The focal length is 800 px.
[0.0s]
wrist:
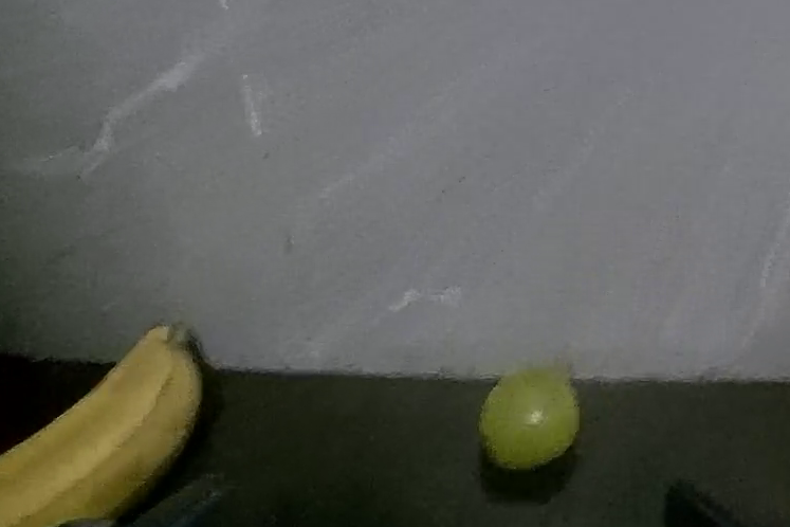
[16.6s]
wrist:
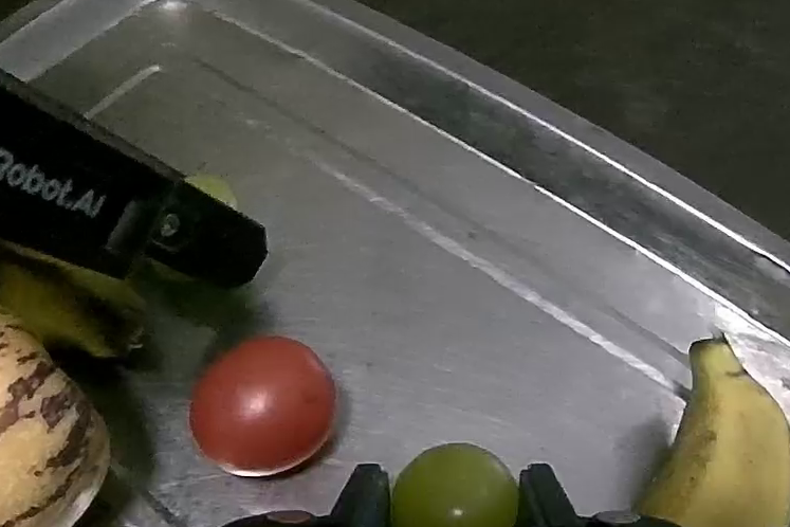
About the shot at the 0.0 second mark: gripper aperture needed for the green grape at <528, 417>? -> Roughly 2.8 cm
